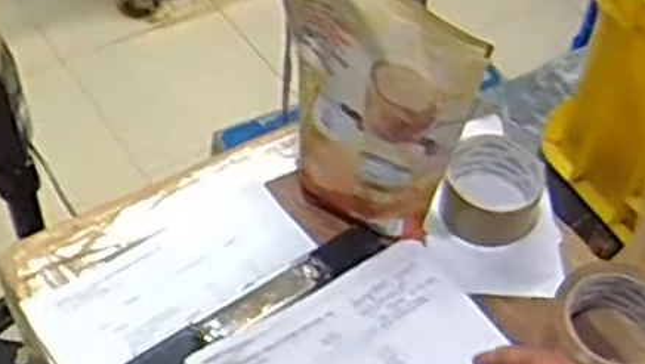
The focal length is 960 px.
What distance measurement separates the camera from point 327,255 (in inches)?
30.77

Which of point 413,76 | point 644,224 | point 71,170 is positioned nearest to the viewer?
point 413,76

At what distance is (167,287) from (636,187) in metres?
0.482

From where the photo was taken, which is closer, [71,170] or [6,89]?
[6,89]

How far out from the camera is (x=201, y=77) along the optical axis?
228.0 centimetres

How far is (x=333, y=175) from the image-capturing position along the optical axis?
77.4 cm

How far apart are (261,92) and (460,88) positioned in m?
1.662

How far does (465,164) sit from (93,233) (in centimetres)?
32.4

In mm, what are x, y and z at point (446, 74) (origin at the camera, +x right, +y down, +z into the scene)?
(86, -74, 661)

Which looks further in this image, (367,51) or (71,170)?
(71,170)

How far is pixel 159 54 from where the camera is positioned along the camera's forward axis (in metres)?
2.295

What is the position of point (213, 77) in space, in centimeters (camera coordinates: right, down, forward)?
(-25.9, -24.9, 230.1)

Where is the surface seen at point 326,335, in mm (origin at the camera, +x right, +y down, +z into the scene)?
(3, 116, 725)

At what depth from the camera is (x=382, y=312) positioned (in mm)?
746

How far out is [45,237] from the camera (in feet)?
2.595

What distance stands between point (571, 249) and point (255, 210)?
27.1 centimetres

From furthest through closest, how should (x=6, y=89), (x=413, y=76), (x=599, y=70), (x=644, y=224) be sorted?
1. (x=6, y=89)
2. (x=599, y=70)
3. (x=644, y=224)
4. (x=413, y=76)

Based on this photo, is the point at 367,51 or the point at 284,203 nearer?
the point at 367,51

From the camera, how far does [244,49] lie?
238.7cm

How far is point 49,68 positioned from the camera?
2225 mm

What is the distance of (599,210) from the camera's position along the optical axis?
39.87 inches

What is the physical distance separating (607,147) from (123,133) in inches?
54.42

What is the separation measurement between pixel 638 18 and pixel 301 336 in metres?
0.412
